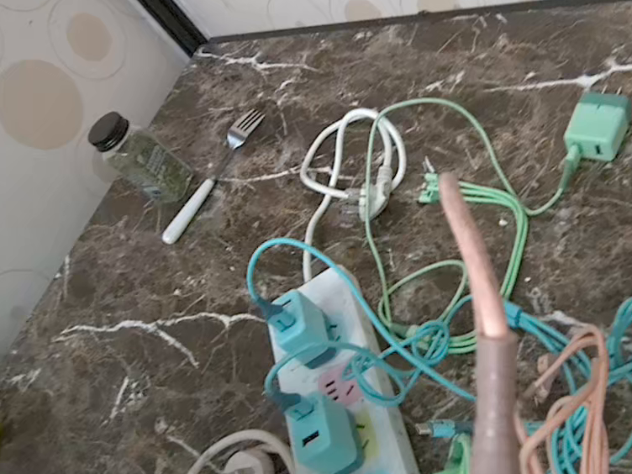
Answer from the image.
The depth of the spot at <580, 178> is 43 centimeters.
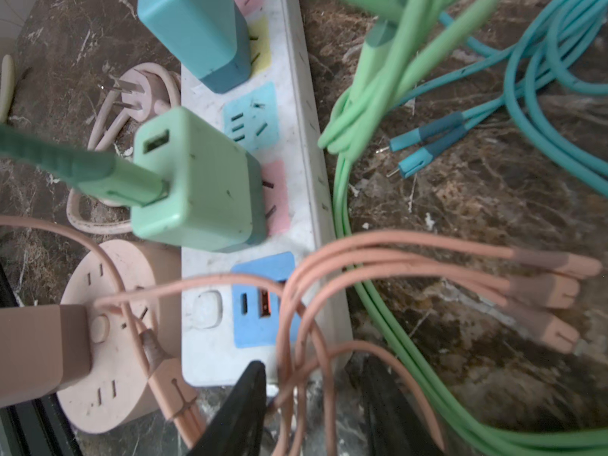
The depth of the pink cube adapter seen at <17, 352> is 13 centimeters.
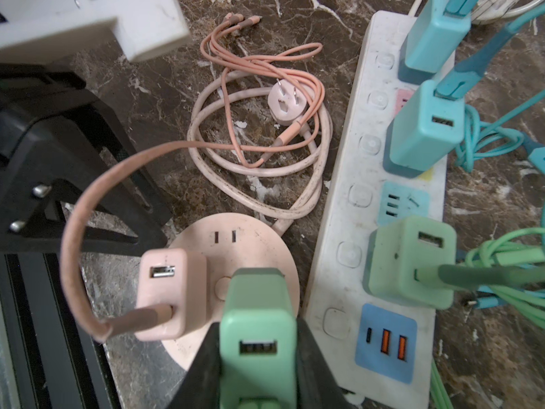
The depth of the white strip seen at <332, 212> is 17 centimeters.
